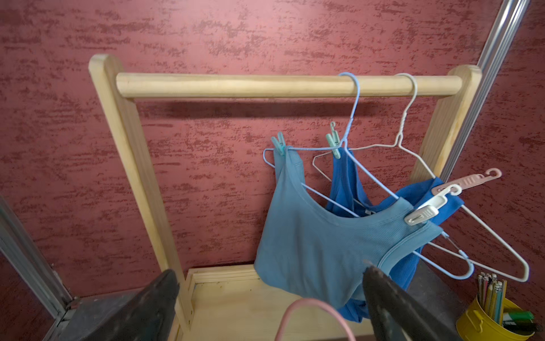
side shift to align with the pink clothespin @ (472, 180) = 27.6 cm right
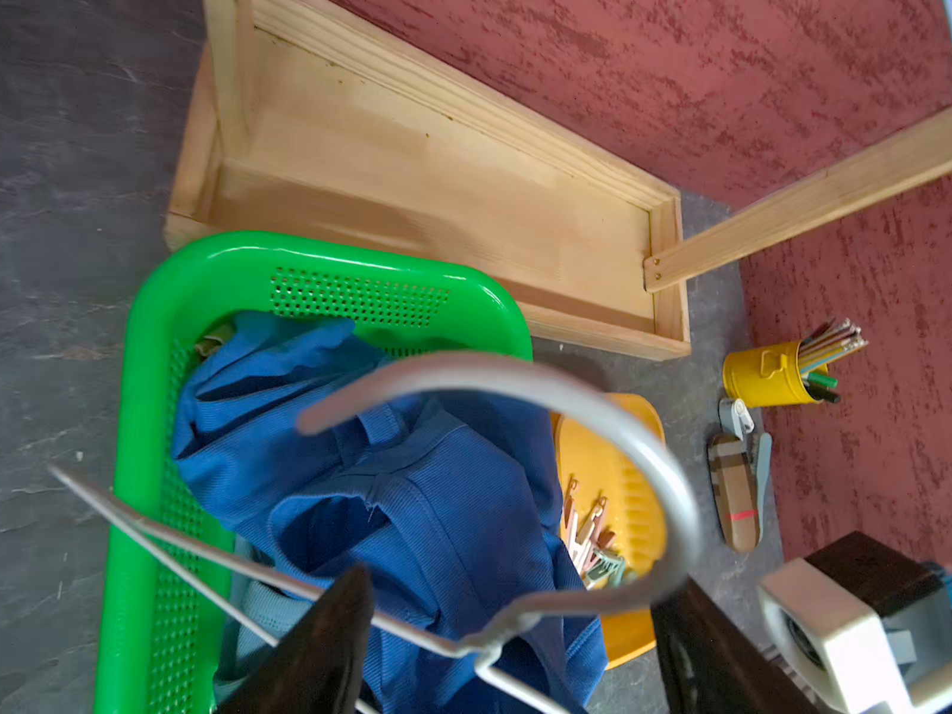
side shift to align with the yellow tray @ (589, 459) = 9.5 cm right
